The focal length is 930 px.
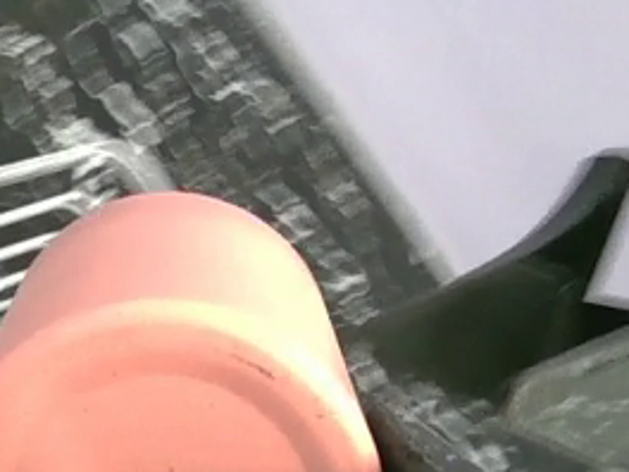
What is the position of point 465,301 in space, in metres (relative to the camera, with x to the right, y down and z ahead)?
(0.048, 0.022, 0.309)

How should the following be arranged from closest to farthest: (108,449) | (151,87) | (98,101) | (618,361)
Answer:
(108,449) → (618,361) → (98,101) → (151,87)

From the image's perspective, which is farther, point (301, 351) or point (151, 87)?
point (151, 87)

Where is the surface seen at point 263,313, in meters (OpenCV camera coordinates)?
(-0.007, 0.010, 0.121)

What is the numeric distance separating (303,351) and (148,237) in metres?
0.040

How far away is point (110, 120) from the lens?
0.619 metres

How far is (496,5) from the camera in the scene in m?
0.783

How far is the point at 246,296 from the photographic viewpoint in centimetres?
12.5

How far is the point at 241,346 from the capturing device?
0.114 meters

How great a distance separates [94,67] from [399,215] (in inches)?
10.87

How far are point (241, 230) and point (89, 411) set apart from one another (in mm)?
56

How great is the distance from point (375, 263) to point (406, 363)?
1.363 feet

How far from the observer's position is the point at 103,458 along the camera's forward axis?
11.3 cm

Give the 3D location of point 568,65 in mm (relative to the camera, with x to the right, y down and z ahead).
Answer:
(193, -130, 765)

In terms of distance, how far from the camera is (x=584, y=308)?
32.6cm

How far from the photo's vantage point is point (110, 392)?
0.112 m

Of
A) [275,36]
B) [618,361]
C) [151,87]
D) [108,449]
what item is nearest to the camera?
[108,449]

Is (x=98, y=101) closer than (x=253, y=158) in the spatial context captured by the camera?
Yes

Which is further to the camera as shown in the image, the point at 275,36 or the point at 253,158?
the point at 275,36

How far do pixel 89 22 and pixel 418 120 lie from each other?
314mm

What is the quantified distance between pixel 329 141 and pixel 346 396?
2.148ft

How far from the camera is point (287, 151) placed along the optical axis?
2.370 feet

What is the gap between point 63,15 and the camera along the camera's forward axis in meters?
0.645
